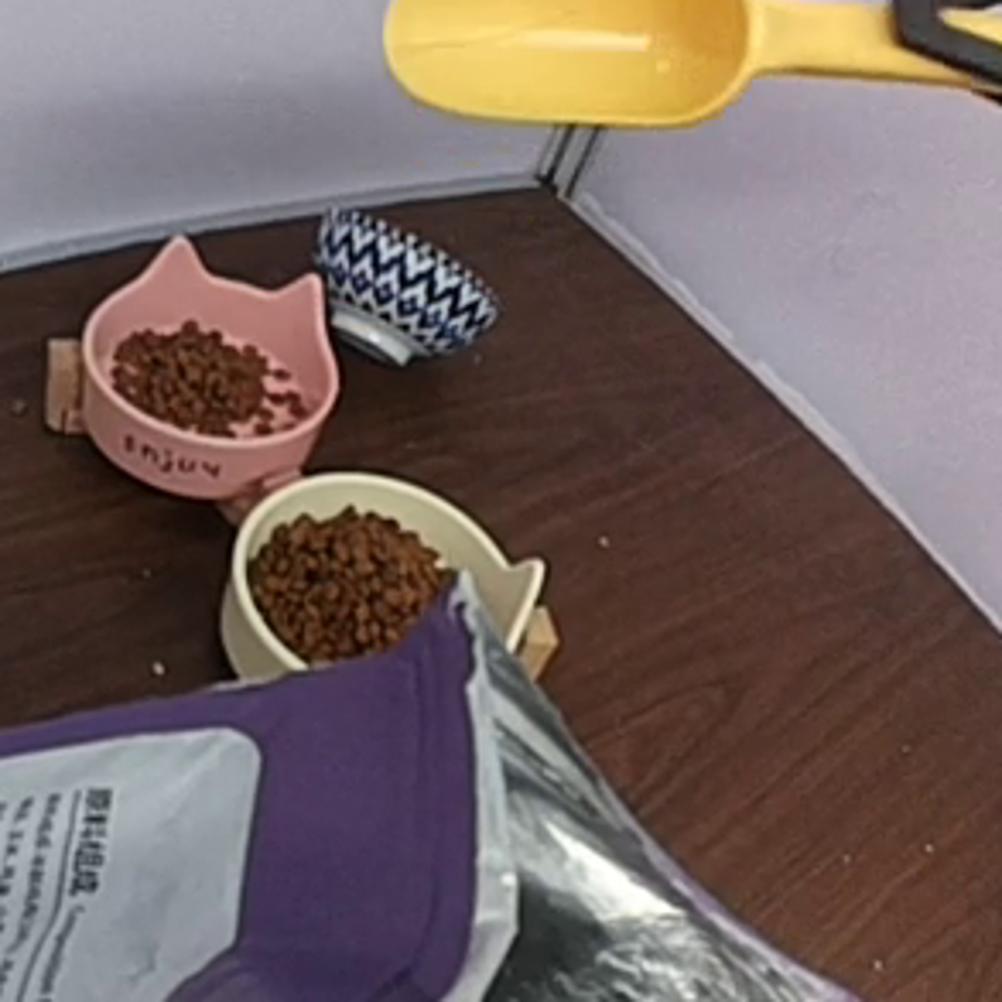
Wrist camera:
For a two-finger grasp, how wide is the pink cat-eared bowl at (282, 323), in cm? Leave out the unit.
12.8

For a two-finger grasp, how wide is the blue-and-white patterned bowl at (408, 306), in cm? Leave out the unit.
10.0

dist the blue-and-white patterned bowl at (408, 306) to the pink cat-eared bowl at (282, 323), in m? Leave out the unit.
0.071

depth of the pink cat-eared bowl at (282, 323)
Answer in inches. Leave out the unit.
22.9

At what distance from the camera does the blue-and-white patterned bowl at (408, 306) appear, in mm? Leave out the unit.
601

